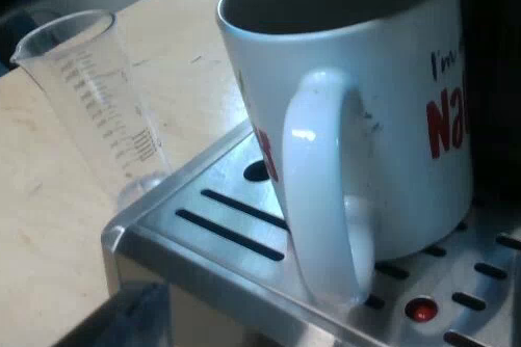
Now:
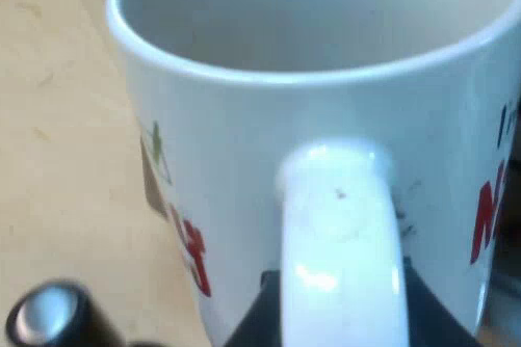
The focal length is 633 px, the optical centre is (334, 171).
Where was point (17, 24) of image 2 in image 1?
[13, 138]
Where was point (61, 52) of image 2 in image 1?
[52, 162]
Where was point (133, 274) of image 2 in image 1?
out of view
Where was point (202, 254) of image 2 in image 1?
moved
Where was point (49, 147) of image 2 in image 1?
[33, 251]
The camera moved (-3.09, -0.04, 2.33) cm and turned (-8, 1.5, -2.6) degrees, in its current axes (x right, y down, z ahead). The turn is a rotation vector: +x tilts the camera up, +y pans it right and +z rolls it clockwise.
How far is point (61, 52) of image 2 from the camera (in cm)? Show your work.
In image 1: (52, 162)
Lens distortion: small
With the camera's turn undone = (52, 162) rotated by (8, -1.5, 2.6) degrees = (31, 59)
Disparity in x = 31 − 61 = -30 px
Pixels from centre = 31 − 334 = -303 px
Depth = (focal length × move right − pixels from centre × move ahead) / disparity = (633 × (-3.09) − (-303) × 2.33) / (-30) = (-1955.97 − (-705.99)) / (-30) = -1249.98 / (-30) = 41.7 cm
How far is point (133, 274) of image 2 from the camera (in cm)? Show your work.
In image 1: out of view, so can't triangulate
Depth by eye ≈ 27.5 cm
